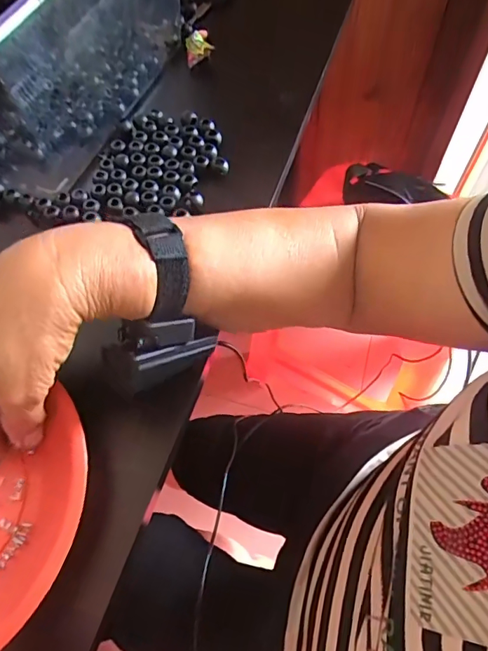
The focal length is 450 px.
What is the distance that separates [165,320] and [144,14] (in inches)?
13.22

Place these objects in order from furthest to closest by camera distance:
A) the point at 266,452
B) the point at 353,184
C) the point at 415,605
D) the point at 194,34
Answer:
the point at 353,184 → the point at 266,452 → the point at 194,34 → the point at 415,605

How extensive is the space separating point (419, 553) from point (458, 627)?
2.9 centimetres

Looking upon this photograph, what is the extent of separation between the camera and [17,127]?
424 mm

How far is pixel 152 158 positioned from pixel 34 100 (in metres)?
0.135

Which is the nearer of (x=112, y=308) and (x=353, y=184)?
(x=112, y=308)

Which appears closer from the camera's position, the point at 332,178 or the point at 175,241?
the point at 175,241

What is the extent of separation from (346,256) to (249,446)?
1.216ft

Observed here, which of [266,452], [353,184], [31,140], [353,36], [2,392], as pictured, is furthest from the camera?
[353,36]

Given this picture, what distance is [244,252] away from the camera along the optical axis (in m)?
0.276

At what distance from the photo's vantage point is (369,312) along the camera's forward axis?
1.022 feet

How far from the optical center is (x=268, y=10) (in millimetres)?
708

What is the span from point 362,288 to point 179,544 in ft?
1.391

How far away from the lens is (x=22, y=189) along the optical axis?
1.298 feet

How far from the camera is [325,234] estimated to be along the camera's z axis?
30.0 cm

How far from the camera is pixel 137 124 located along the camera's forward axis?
42.1 centimetres

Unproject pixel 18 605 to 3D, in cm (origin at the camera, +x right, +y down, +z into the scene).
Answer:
(-11.7, 14.5, 23.6)

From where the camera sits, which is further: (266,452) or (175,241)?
(266,452)

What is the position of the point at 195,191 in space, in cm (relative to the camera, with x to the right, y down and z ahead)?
(-4.1, -11.4, 38.7)

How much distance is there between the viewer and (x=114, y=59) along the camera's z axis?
0.460 meters

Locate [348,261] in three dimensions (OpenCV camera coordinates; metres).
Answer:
(0.070, -0.043, 0.303)

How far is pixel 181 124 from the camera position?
421 mm

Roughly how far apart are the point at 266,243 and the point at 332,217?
60 millimetres
